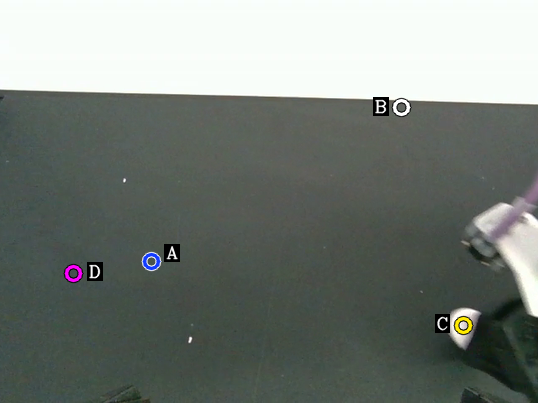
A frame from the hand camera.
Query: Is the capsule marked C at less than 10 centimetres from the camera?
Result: no
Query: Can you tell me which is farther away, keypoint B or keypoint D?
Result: It would be keypoint B.
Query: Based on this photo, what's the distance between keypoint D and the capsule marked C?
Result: Just about 37.3 centimetres.
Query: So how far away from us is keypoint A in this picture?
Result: The depth is 39.9 centimetres.
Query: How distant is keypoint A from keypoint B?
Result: It comes to 48.4 centimetres.
